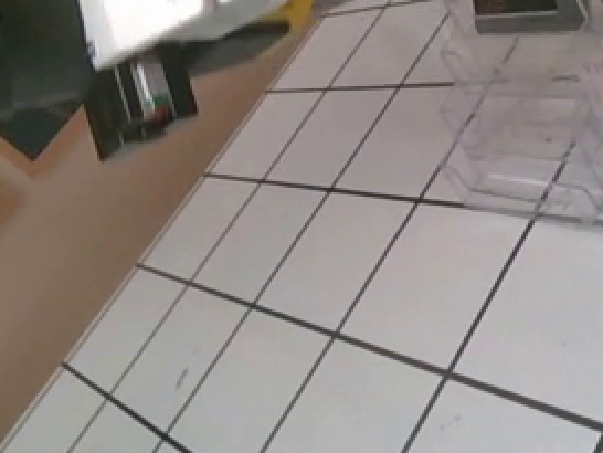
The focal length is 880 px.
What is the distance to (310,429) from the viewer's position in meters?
0.491

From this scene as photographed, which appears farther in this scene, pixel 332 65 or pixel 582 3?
pixel 332 65

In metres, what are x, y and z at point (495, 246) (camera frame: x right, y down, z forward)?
(0.107, 0.011, 0.476)

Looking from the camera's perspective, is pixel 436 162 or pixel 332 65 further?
pixel 332 65

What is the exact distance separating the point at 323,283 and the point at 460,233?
0.106m

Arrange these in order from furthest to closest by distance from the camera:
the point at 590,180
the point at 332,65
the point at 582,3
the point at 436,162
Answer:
the point at 332,65, the point at 436,162, the point at 590,180, the point at 582,3

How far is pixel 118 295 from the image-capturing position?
2.526ft

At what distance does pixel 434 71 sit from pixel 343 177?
0.105 metres

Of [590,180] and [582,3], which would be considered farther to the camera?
[590,180]

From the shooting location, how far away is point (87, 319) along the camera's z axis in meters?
0.805

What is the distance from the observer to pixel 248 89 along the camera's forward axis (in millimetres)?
851

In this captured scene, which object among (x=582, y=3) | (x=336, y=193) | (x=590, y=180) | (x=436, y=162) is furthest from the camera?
(x=336, y=193)

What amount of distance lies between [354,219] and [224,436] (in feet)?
0.523

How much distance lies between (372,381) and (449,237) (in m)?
0.094

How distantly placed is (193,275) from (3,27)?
428 millimetres

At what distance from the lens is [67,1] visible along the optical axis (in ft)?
0.951

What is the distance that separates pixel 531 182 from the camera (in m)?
0.486

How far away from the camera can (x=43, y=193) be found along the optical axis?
786 mm

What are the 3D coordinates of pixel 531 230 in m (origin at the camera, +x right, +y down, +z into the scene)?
(0.124, 0.002, 0.464)

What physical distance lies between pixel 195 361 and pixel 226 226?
133 millimetres

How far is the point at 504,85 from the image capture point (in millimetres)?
558

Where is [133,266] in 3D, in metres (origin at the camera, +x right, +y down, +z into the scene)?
(-0.146, 0.033, 0.792)

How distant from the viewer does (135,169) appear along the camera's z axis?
818mm
